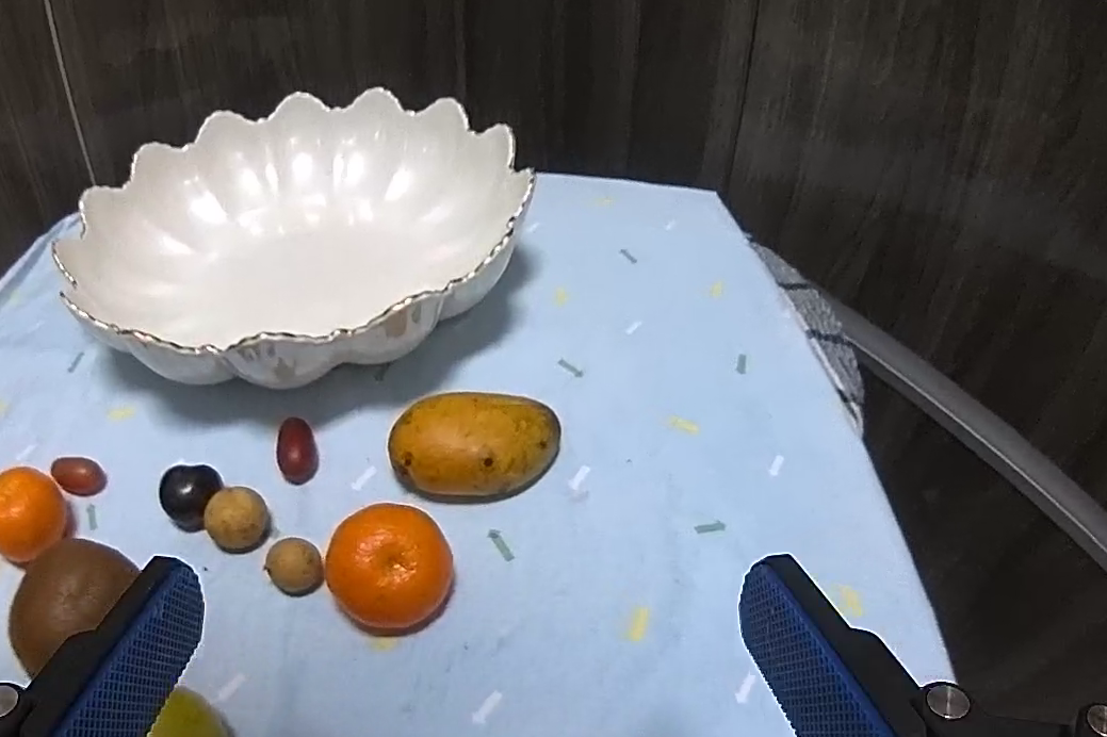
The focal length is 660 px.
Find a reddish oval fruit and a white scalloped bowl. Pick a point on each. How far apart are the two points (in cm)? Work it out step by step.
Reddish oval fruit: pixel (297, 451), depth ≈ 28.8 cm
White scalloped bowl: pixel (309, 239), depth ≈ 43.2 cm
Gap across the image ≈ 13.0 cm
Depth gap = 43.2 - 28.8 = 14.4 cm
Total distance = sqrt(gap across the image^2 + depth gap^2) = sqrt(13.0^2 + 14.4^2) = 19.4 cm
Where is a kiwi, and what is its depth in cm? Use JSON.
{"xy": [78, 579], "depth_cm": 19.7}
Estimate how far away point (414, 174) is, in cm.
44.5
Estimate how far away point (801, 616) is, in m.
0.084
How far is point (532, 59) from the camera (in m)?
0.630
